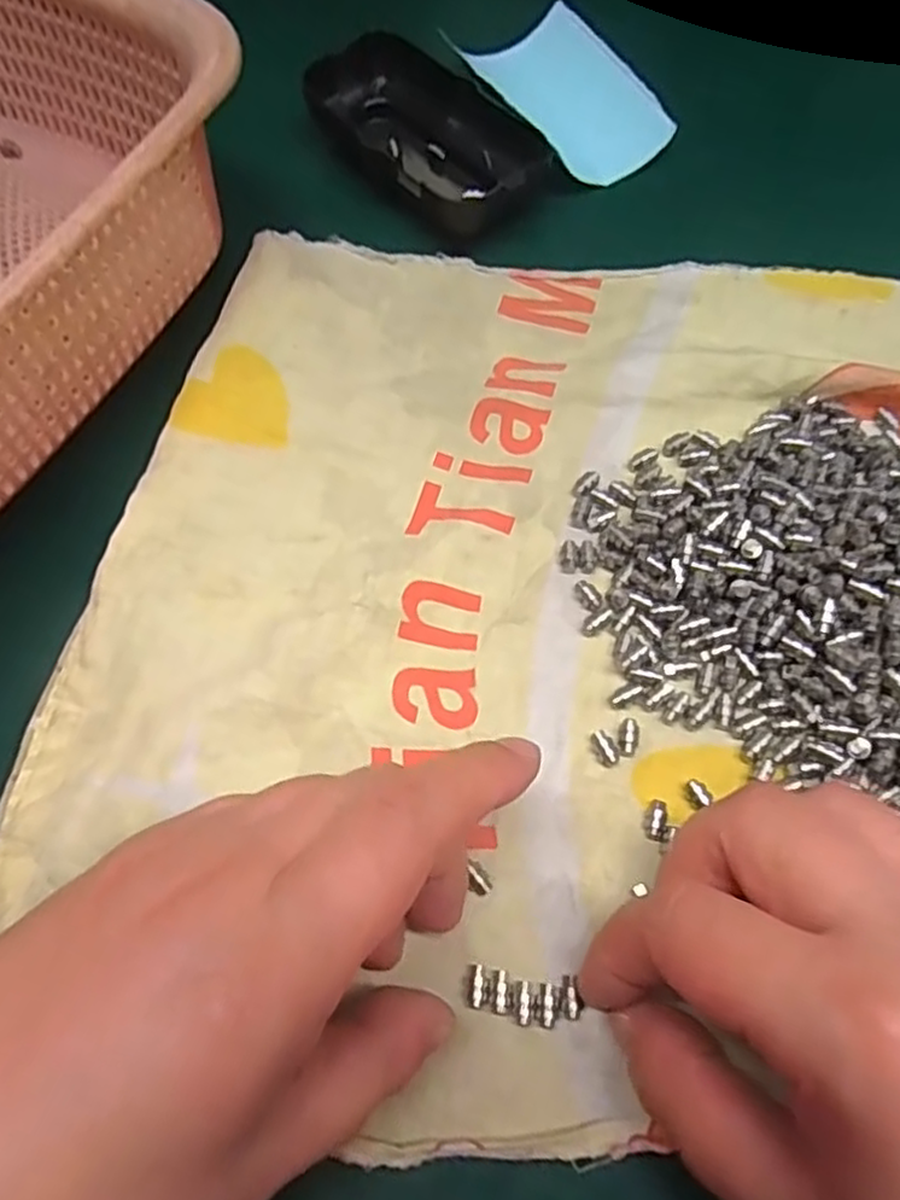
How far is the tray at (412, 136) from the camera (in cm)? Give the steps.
Opposite edges: (321, 57), (521, 208)
Real size ~ 10.4 cm
Size in the image = sqrt((521 - 321)**2 + (208 - 57)**2) = 251 px
Focal length ~ 760 px
Depth = focal length * real size / size in the image = 760 * 10.4 / 251 = 31.5 cm
